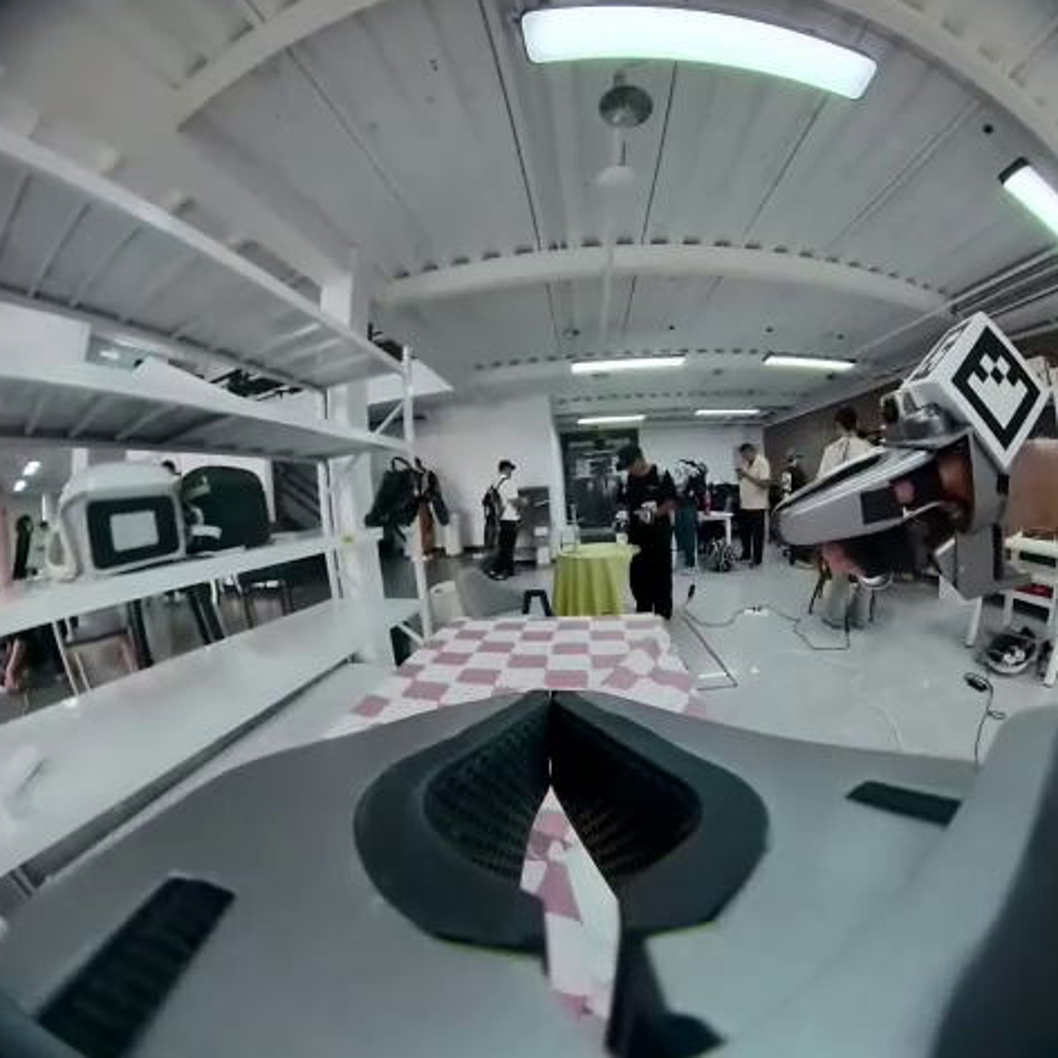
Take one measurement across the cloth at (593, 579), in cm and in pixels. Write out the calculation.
True size ≈ 47.5 cm
Edge pixels: (554, 579), (624, 579)
Size in the image = 624 − 554 = 70 px
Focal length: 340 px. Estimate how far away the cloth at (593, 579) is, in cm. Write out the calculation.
Distance from the camera = focal length × true size / size in the image = 340 × 47.5 / 70 = 230.7 cm
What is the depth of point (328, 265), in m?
1.577
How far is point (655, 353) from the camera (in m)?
3.960
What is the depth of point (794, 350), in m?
3.591
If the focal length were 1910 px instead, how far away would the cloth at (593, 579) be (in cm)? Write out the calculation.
Distance from the camera = focal length × true size / size in the image = 1910 × 47.5 / 70 = 1296.1 cm
